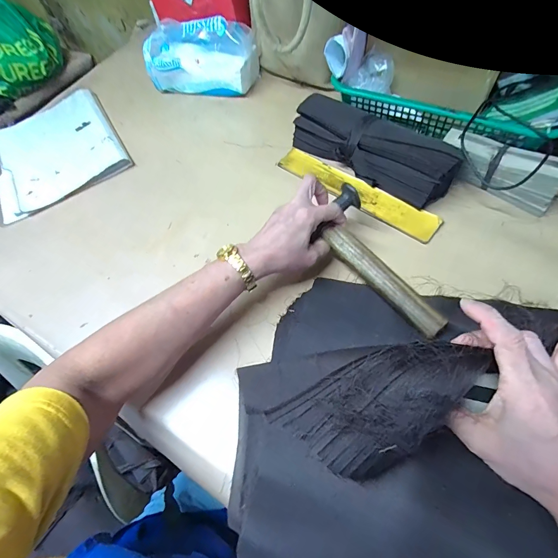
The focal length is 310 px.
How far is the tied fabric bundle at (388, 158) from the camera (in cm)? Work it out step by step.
Edges: (297, 108), (449, 185)
True size ≈ 26.8 cm
Size in pixels = √((449 - 297)² + (185 - 108)²) = 170 px
Depth = focal length · true size / size in pixels = 310 · 26.8 / 170 = 48.9 cm
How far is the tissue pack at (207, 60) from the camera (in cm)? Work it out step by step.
Edges: (142, 56), (258, 56)
True size ≈ 23.7 cm
Size in pixels = 258 - 142 = 116 px
Depth = focal length · true size / size in pixels = 310 · 23.7 / 116 = 63.3 cm
